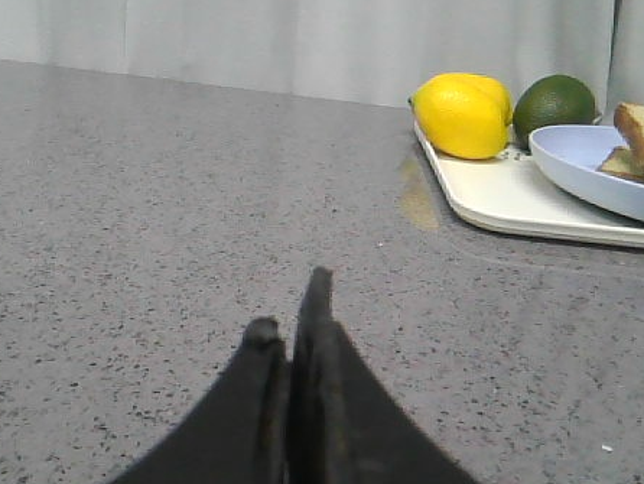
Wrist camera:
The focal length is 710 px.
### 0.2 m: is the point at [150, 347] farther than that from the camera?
yep

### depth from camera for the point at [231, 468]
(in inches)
approx. 2.7 in

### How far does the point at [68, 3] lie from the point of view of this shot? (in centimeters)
approx. 73.7 cm

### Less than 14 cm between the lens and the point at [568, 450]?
nope

